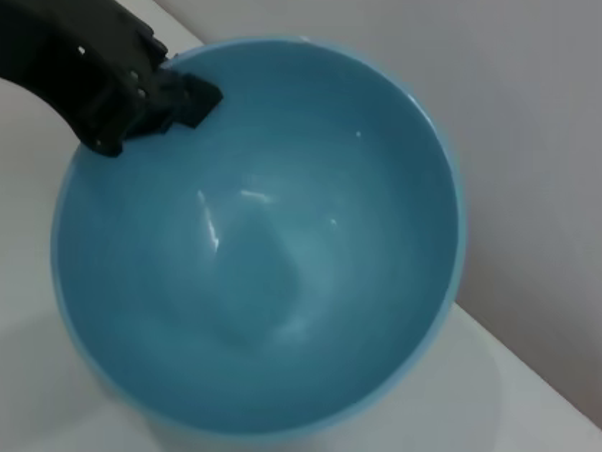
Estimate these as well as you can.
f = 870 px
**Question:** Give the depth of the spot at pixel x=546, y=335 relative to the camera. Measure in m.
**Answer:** about 0.45 metres

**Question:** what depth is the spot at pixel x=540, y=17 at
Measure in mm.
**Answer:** about 379 millimetres

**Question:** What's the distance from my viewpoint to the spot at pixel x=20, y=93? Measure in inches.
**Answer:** about 21 inches

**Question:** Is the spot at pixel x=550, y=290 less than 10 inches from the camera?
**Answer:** no

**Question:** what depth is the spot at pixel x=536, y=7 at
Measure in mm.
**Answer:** about 378 millimetres

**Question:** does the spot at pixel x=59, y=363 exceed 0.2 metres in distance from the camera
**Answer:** yes

